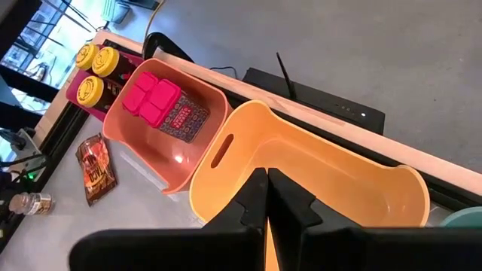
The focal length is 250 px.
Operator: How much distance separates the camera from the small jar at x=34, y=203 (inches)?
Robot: 18.5 in
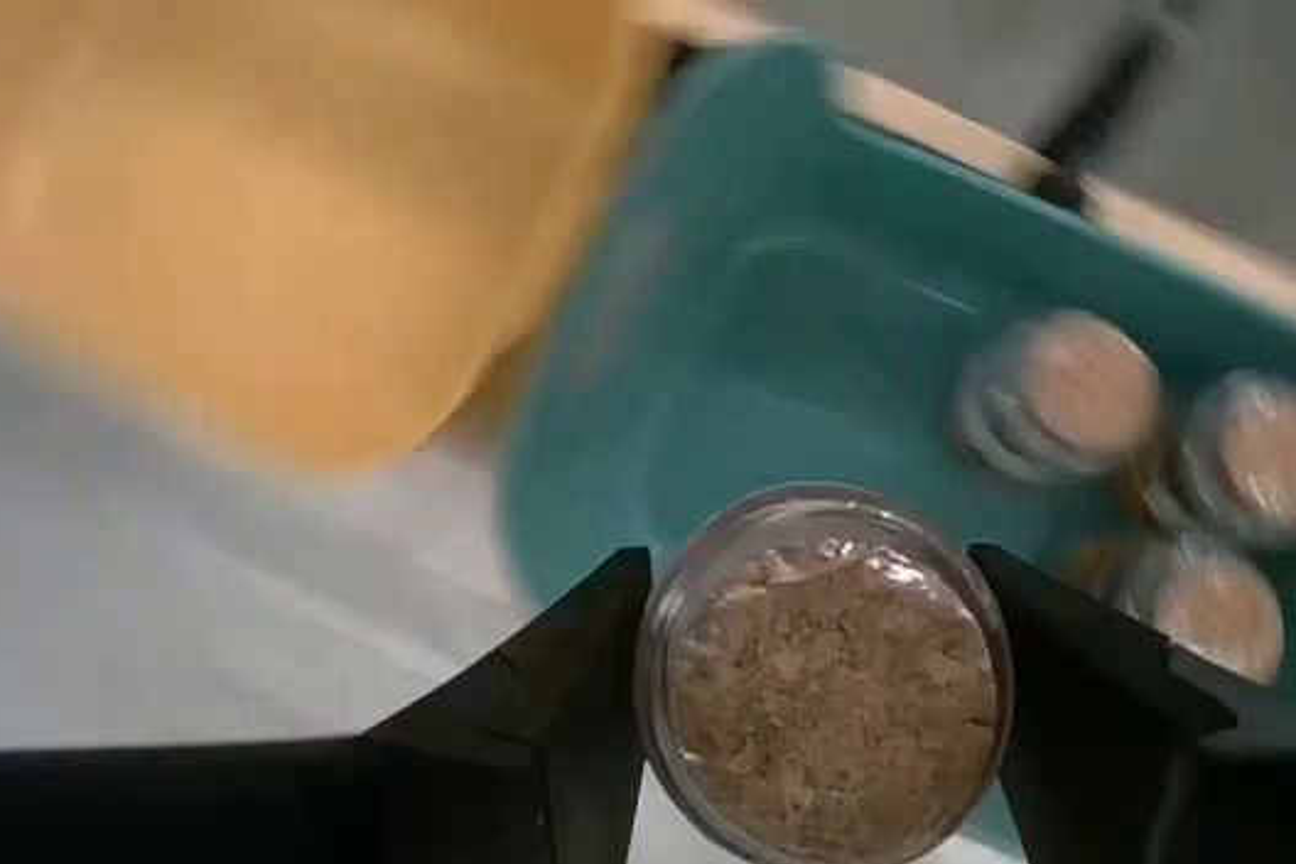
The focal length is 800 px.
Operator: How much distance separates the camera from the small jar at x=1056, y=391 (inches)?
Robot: 7.6 in
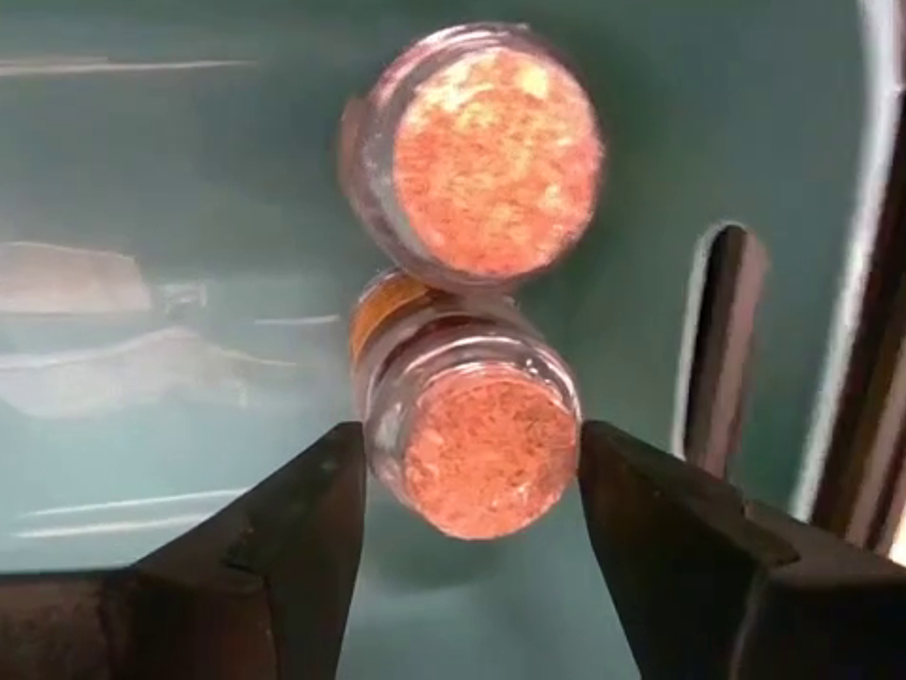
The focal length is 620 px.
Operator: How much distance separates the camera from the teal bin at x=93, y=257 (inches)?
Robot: 5.5 in
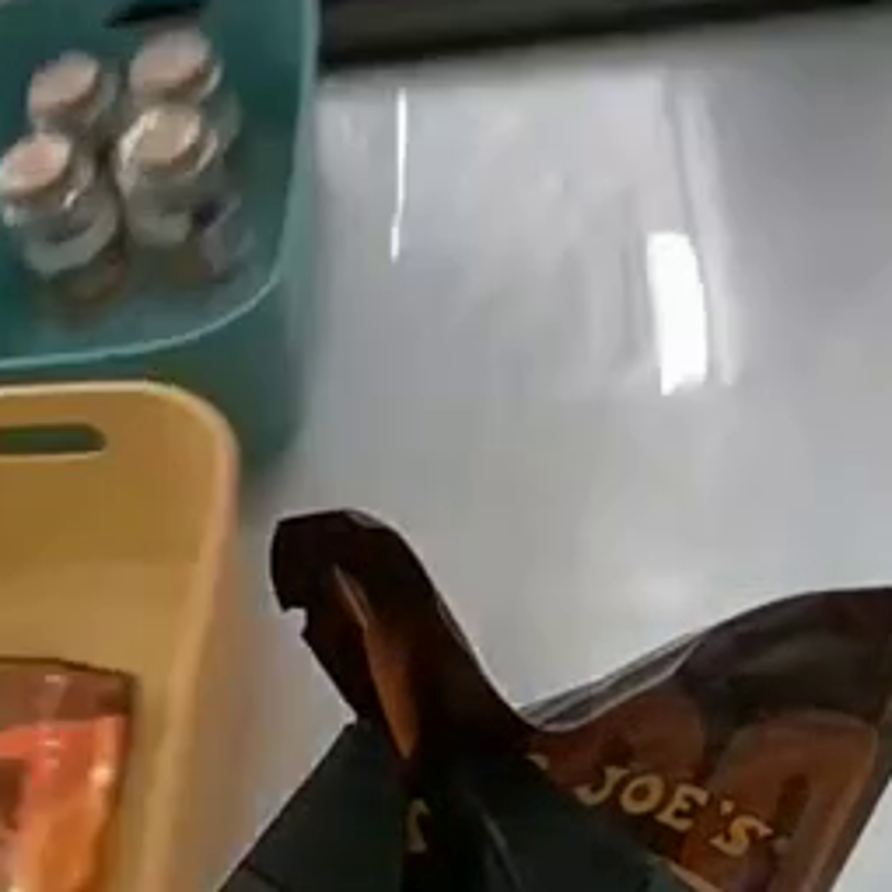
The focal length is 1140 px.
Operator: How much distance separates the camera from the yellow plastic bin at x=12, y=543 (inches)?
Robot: 14.6 in
